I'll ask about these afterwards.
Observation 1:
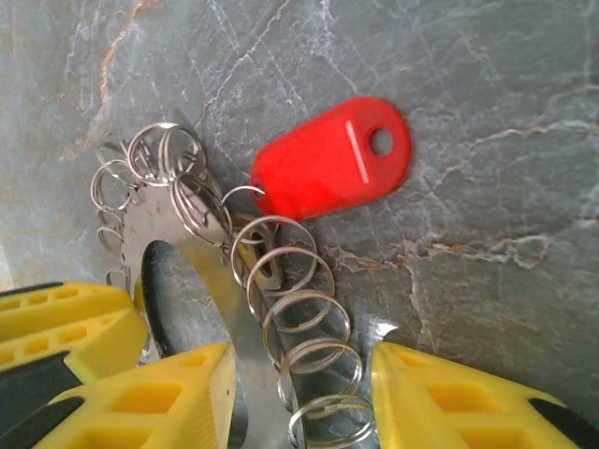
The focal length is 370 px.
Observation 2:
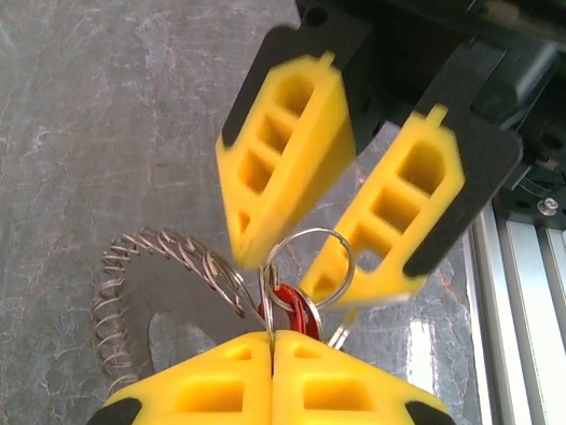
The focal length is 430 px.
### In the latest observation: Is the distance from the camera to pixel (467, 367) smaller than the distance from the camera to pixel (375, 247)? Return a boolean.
False

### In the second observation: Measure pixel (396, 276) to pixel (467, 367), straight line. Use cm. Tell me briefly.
From pixel (396, 276) to pixel (467, 367) it is 19.0 centimeters.

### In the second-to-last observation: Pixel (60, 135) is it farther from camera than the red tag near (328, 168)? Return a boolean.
True

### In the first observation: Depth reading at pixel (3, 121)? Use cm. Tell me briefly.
The camera sees pixel (3, 121) at a depth of 31.9 centimeters.

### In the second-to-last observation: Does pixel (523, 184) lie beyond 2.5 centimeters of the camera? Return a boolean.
True

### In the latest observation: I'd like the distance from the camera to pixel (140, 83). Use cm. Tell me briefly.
From where the picture was taken, pixel (140, 83) is about 37.2 centimeters away.

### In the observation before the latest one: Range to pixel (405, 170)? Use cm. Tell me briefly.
The distance between the lens and pixel (405, 170) is 7.5 centimeters.

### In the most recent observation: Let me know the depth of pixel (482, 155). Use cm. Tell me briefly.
The depth of pixel (482, 155) is 9.5 centimeters.

